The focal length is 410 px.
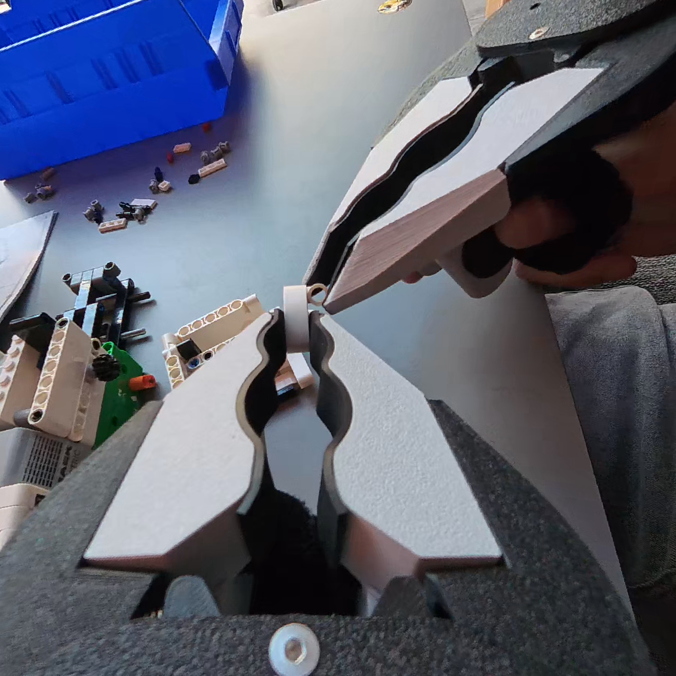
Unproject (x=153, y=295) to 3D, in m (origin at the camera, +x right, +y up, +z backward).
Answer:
(-0.130, 0.027, -0.278)

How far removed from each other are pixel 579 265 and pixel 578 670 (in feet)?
0.466

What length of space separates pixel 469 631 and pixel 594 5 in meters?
0.177

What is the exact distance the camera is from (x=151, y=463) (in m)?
0.075

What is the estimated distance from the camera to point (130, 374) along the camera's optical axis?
22.2 cm

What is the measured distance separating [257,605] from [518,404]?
0.138 m

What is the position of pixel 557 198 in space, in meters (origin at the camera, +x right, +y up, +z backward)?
(0.066, 0.042, -0.138)

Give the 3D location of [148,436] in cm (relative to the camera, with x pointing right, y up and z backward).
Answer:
(-4.0, -2.1, -8.2)

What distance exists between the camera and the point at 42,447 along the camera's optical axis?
0.154m

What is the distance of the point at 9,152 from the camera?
1.341 feet

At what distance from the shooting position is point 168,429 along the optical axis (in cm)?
8.4

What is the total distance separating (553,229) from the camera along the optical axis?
0.486 ft

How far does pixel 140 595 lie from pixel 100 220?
36.7 cm

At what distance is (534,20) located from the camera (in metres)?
0.159

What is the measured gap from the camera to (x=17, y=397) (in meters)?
0.170

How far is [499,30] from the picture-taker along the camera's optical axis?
16.8 centimetres
